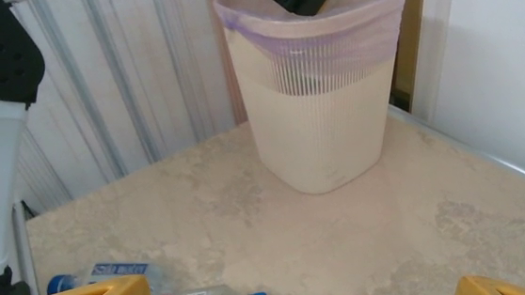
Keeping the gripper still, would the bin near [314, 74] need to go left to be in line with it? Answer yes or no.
Yes
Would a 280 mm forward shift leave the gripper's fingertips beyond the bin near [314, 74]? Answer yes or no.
No
